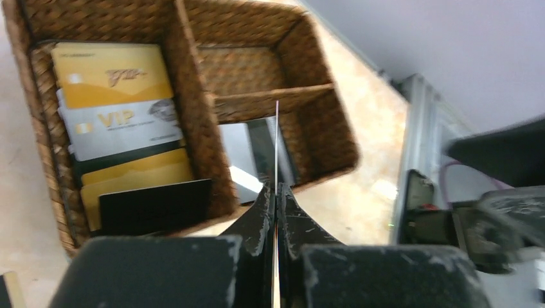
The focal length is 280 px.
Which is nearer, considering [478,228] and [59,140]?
[59,140]

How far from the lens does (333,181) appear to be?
14.92 inches

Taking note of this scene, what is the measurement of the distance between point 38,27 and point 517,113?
77.2 cm

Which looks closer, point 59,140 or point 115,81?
point 59,140

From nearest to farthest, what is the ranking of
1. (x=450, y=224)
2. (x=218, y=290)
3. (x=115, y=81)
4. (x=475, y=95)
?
(x=218, y=290) → (x=115, y=81) → (x=450, y=224) → (x=475, y=95)

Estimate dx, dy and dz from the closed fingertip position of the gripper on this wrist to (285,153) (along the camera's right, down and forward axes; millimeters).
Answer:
(10, -20, 188)

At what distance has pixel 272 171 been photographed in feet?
1.030

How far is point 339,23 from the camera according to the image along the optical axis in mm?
513

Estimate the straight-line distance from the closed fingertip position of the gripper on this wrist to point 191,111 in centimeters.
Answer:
13.6

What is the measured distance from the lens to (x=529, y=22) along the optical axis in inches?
16.41

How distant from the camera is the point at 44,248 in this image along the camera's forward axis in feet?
0.675

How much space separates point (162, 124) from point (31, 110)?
10.0 centimetres

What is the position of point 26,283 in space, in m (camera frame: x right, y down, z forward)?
(-0.180, 0.093, 0.197)

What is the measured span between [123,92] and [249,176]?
0.468 ft

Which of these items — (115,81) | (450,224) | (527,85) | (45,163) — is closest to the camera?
(45,163)

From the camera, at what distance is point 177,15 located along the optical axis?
226 millimetres

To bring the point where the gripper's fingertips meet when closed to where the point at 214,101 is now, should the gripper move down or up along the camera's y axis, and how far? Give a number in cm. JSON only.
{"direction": "up", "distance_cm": 6.2}

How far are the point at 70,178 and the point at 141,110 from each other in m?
0.078

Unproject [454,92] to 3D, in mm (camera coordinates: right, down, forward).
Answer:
(375, -129, 580)

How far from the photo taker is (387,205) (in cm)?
42.9

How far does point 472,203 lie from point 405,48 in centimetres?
31.6

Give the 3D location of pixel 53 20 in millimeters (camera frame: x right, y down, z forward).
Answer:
(-171, -102, 209)

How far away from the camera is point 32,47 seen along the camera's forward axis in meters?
0.221

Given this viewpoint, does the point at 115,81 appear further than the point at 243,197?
No

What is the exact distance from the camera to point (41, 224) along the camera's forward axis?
208 millimetres

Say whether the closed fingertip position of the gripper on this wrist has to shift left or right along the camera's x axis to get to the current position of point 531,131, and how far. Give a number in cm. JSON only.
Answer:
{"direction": "right", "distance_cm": 18.8}
